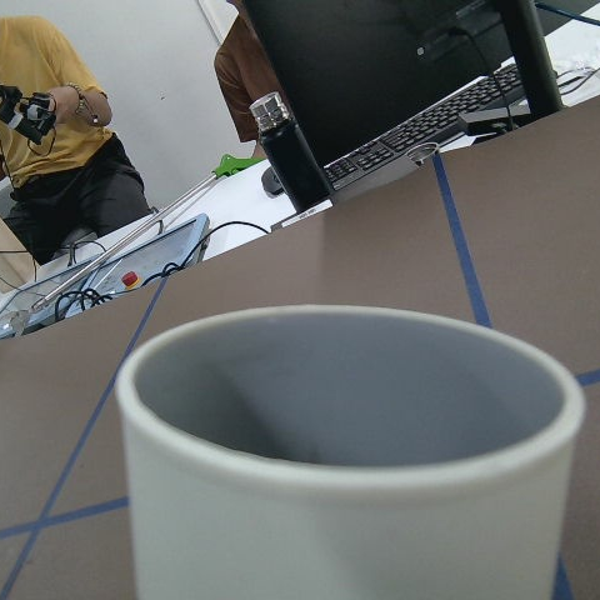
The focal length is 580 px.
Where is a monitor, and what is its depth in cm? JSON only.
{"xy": [360, 65], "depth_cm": 72.2}
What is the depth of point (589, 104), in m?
0.62
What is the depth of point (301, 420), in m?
0.14
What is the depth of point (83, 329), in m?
0.83
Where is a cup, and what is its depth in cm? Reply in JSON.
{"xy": [324, 453], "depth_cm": 14.6}
